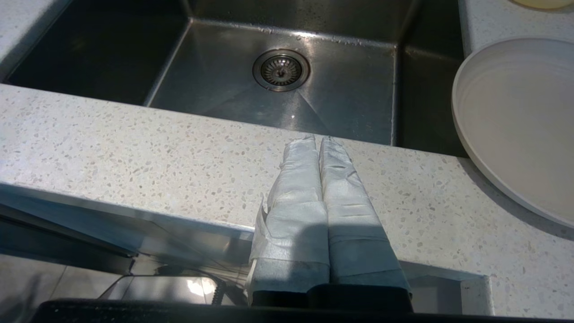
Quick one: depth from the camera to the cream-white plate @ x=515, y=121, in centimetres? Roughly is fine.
26 centimetres

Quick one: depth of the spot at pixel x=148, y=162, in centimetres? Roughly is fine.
25 centimetres

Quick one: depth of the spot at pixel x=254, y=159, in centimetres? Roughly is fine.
25 centimetres

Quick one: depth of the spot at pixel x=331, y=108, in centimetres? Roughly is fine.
53 centimetres

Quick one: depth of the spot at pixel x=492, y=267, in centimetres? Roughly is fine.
21 centimetres

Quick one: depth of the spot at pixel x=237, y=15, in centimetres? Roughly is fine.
61 centimetres

